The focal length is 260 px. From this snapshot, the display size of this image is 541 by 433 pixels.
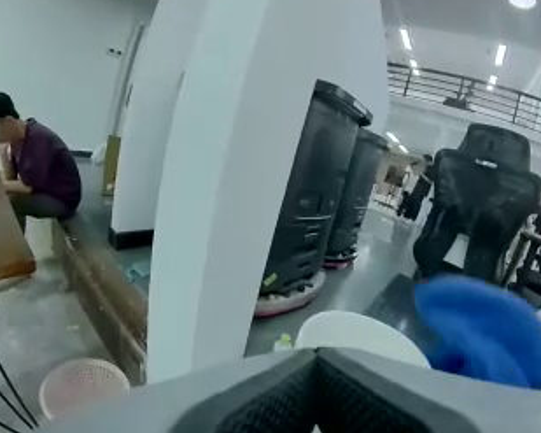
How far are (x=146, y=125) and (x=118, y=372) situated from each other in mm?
1118

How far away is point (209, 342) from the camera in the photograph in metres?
0.681

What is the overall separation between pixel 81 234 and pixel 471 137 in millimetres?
2172

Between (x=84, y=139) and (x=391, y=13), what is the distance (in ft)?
20.462

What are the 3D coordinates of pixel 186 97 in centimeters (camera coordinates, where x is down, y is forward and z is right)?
(-27.4, 58.7, -19.9)

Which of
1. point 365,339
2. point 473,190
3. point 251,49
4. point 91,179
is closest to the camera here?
point 365,339

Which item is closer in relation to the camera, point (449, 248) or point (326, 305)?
point (449, 248)

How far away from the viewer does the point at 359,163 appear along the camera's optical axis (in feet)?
5.596

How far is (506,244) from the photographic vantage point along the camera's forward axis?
92.5 cm

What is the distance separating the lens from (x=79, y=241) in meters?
1.401

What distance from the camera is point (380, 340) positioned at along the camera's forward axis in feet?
0.495

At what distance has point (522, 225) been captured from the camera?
0.851 m

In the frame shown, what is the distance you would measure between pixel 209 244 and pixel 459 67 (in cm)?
725.6

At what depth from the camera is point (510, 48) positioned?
3.732 meters

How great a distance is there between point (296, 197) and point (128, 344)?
2.820ft

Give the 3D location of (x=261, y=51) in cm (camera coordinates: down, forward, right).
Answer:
(-32.2, 47.6, -2.5)

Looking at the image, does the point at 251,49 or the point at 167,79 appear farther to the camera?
the point at 167,79

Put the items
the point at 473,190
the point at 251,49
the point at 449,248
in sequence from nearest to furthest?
the point at 251,49 → the point at 473,190 → the point at 449,248

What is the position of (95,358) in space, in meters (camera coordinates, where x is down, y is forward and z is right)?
(0.631, 1.044, -0.820)

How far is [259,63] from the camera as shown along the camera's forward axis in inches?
19.16

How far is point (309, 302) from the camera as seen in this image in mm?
1367

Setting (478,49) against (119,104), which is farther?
(478,49)

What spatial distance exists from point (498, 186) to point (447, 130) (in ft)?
16.967
